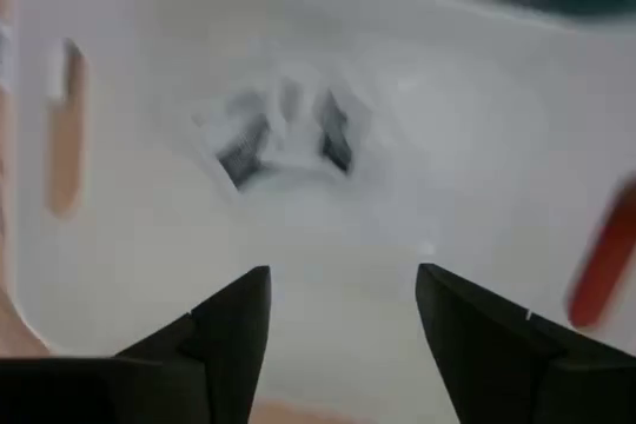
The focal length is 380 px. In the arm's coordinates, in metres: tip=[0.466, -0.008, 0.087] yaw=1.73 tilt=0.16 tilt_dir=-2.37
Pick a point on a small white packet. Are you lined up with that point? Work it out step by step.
Small white packet: at (279, 133)
Where the gripper would land: (341, 213)
Gap right in the picture ≈ -0.029 m
Gap up in the picture ≈ 0.038 m
Picture right, in the arm's axes = (cos(yaw), sin(yaw)) = (cos(1.73), sin(1.73)) = (-0.159, 0.987)
Picture up, in the arm's axes = (-sin(yaw), cos(yaw)) = (-0.987, -0.159)
Move = gap right · picture right + gap up · picture up = -0.029 · (-0.159, 0.987) + 0.038 · (-0.987, -0.159) = (-0.033, -0.035) m
New position = tip + move = (0.466, -0.008) + (-0.033, -0.035) = (0.433, -0.043) m
Length of the move = √((-0.033)² + (-0.035)²) = 0.048 m
Lined up (within 0.02 m)? 0.048 ≥ 0.02, so no
